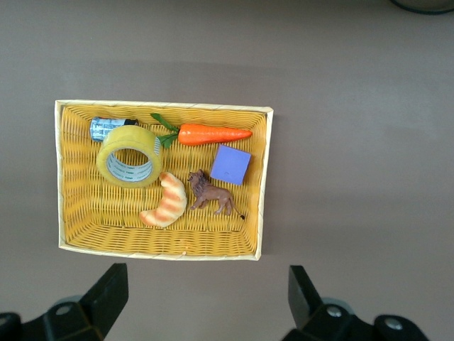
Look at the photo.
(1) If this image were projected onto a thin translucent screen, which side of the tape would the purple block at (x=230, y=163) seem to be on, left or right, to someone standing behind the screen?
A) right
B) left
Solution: B)
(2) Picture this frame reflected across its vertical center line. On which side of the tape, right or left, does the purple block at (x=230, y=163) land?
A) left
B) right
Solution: A)
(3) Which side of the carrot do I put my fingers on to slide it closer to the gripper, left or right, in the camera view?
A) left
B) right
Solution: A)
